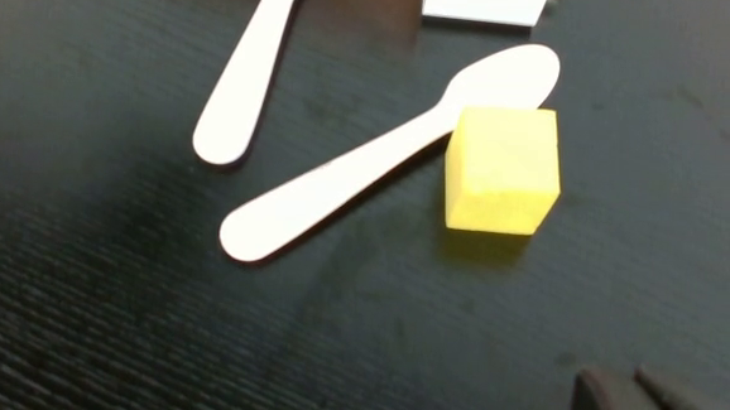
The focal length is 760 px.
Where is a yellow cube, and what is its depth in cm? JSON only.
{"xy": [504, 187], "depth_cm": 27.4}
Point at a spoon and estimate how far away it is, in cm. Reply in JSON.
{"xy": [515, 77], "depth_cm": 33.5}
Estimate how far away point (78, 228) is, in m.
0.294
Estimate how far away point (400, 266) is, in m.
0.295
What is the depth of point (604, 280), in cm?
29.8
